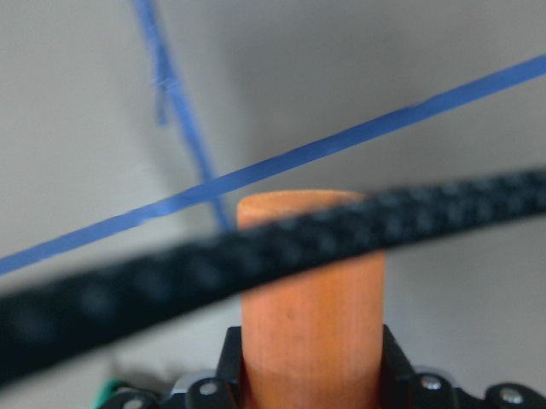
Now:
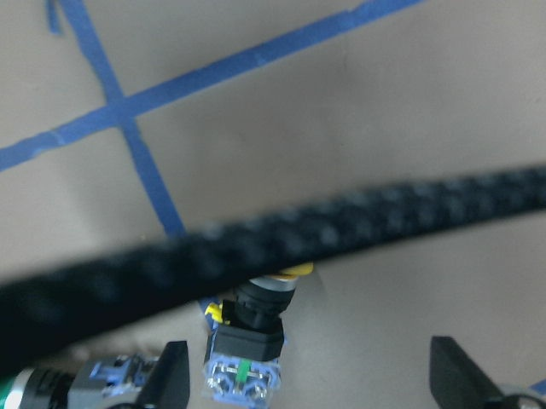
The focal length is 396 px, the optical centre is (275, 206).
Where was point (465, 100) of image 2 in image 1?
hidden
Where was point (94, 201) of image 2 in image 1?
hidden
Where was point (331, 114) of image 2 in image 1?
hidden
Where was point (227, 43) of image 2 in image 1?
[308, 134]
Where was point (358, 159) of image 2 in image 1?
hidden
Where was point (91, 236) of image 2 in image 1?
hidden
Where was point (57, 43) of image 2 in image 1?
[166, 131]
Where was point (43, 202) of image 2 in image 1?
hidden
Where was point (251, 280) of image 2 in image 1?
moved
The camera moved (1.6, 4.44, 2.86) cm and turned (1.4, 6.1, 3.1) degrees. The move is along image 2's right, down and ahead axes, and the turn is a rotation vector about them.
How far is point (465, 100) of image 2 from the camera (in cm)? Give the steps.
Same point in image 1: hidden, so can't triangulate
Depth by eye ≈ 20.7 cm
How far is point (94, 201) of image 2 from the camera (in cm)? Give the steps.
Same point in image 1: hidden, so can't triangulate
Depth by eye ≈ 19.7 cm
